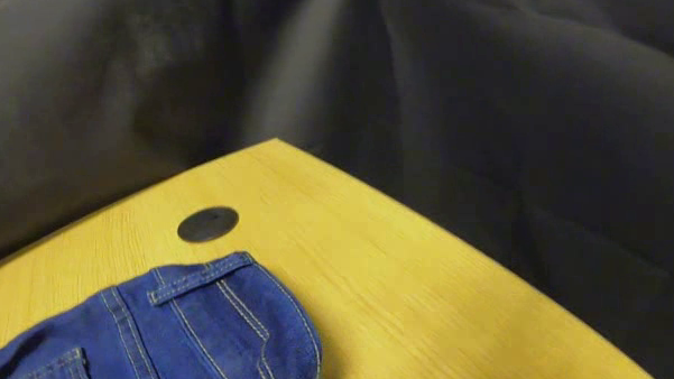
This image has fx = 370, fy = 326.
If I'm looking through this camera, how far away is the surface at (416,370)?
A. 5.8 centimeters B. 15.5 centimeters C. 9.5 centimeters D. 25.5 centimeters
B
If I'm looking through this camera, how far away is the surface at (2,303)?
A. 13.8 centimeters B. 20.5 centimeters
B
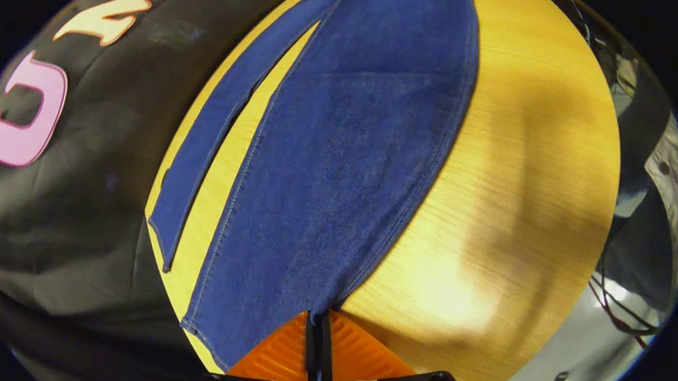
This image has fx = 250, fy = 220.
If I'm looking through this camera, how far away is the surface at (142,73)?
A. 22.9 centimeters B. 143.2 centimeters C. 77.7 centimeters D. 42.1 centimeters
D
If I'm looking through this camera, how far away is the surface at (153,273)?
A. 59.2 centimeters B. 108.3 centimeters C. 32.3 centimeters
A
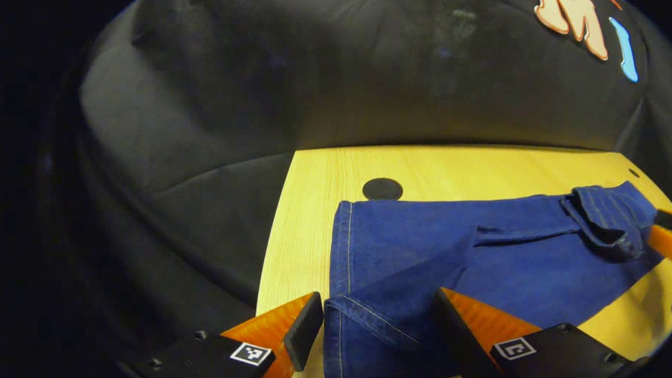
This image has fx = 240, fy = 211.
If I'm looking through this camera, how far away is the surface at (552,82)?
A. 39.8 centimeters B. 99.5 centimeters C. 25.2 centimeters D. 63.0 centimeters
C
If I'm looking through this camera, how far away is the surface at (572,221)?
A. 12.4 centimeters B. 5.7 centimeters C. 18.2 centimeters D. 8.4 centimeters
C
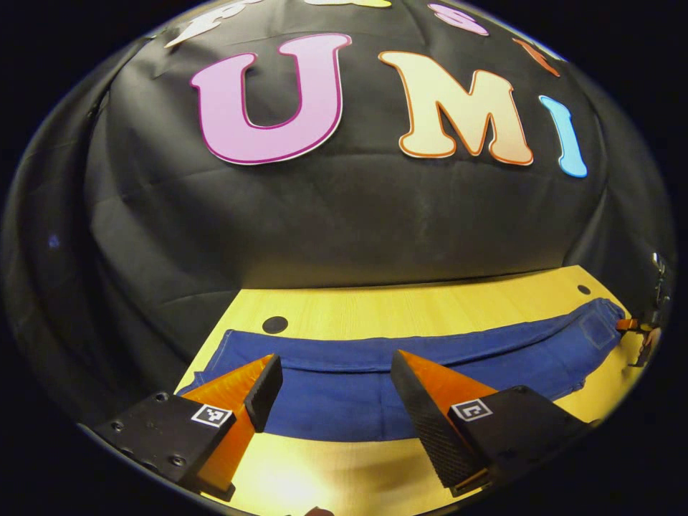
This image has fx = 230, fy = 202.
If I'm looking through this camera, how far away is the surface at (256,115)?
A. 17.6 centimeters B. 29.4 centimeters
B
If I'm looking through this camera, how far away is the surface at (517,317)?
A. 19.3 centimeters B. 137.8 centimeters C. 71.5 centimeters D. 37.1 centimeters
D
